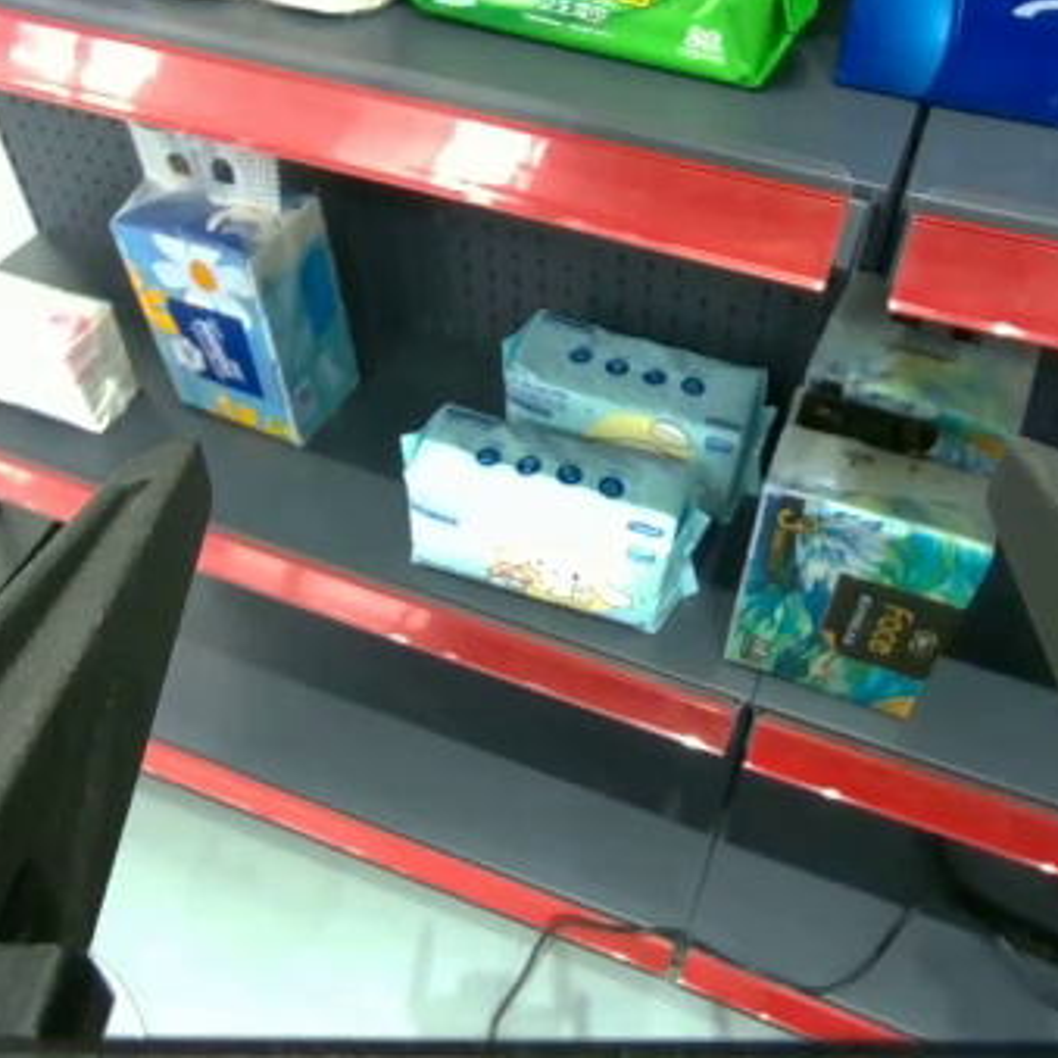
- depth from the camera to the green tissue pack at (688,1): 45cm
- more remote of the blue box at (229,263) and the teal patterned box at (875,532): the blue box
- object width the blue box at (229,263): 15cm
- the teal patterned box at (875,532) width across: 13cm
